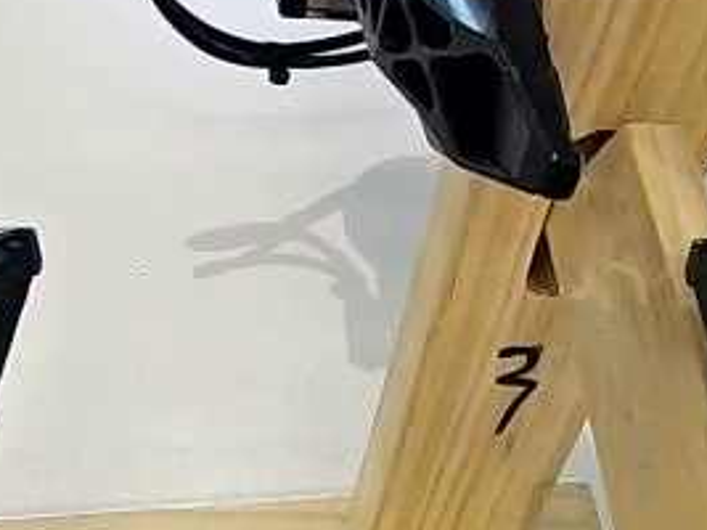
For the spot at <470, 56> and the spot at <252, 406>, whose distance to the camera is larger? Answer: The spot at <252, 406> lies farther out.
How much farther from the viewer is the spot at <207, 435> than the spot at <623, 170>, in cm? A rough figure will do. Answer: The spot at <207, 435> sits 13 centimeters further back.
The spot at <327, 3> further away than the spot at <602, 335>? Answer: Yes
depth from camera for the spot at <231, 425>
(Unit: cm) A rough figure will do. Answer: Looks like 25 centimeters.
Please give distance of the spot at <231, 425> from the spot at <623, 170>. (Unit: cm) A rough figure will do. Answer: Best guess: 17 centimeters.
